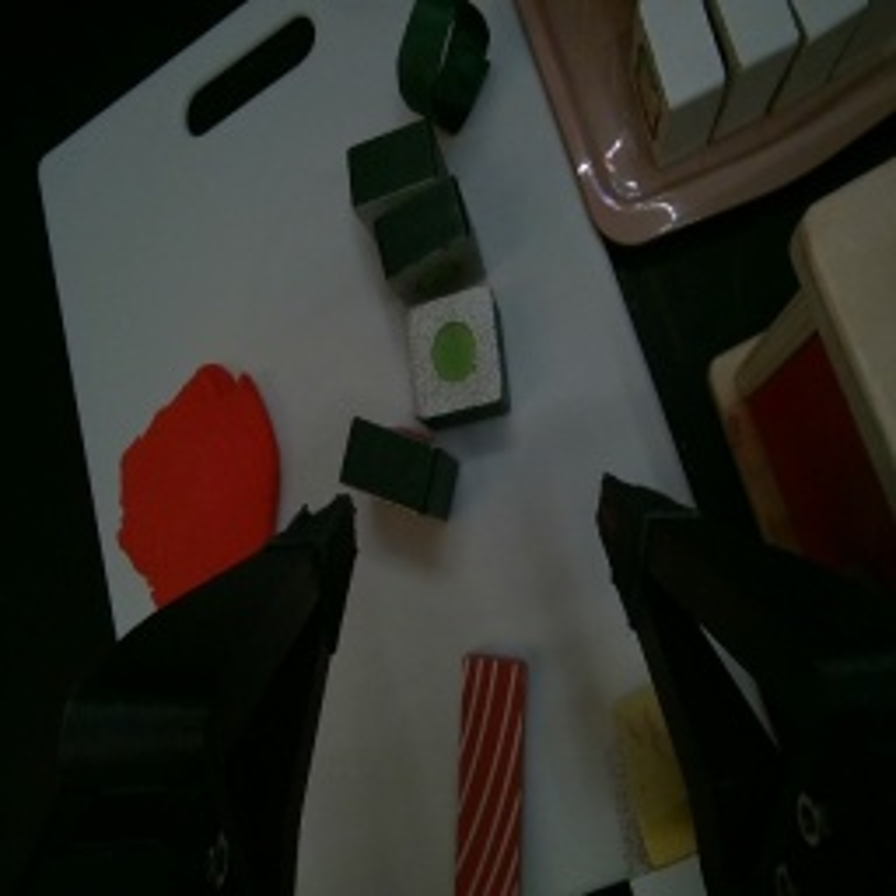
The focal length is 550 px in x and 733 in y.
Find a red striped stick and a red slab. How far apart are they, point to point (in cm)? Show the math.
Red striped stick: pixel (488, 743), depth ≈ 20.8 cm
Red slab: pixel (197, 474), depth ≈ 25.3 cm
Difference in the image plane ≈ 15.1 cm
Depth difference = 25.3 - 20.8 = 4.5 cm
Distance = sqrt(difference in the image plane^2 + depth difference^2) = sqrt(15.1^2 + 4.5^2) = 15.8 cm
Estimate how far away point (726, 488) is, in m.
0.21
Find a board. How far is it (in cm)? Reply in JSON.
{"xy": [246, 211], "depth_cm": 27.1}
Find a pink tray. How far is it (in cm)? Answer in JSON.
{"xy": [666, 176], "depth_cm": 22.0}
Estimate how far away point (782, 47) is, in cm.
18.2
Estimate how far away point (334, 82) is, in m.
0.27
